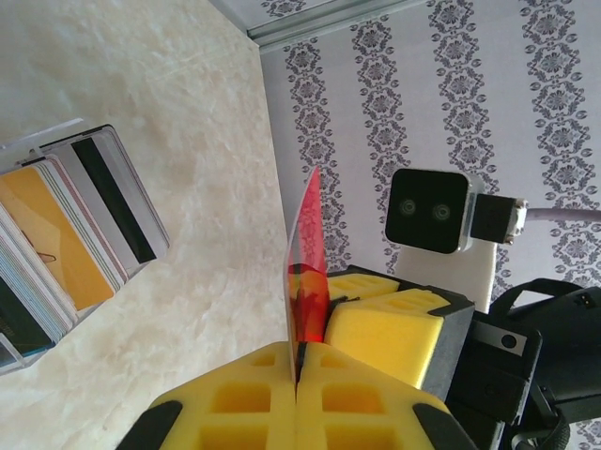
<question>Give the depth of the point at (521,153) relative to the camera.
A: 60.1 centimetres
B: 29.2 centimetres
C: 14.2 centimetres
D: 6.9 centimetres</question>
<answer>A</answer>
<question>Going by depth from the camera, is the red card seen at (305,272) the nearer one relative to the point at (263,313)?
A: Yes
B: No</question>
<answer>A</answer>
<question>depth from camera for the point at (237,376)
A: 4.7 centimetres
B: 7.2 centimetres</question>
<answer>B</answer>
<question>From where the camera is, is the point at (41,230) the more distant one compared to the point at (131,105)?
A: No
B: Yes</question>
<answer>A</answer>
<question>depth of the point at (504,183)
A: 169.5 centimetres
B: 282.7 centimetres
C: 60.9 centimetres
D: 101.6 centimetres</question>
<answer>C</answer>
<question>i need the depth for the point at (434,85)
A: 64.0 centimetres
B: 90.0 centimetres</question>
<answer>A</answer>
